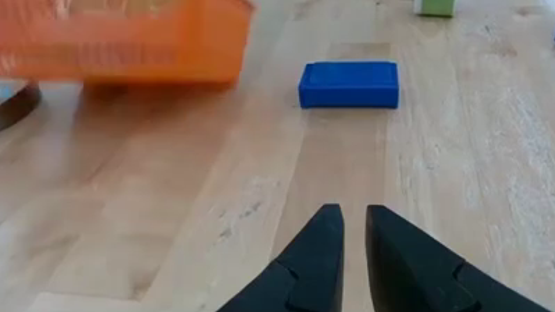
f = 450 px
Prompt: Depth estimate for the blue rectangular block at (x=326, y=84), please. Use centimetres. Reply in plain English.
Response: It's 28.0 centimetres away.

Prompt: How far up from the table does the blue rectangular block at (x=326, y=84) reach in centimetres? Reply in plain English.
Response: It's 1.6 centimetres tall.

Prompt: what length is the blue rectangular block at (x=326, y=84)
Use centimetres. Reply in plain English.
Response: I make the blue rectangular block at (x=326, y=84) about 6.0 centimetres.

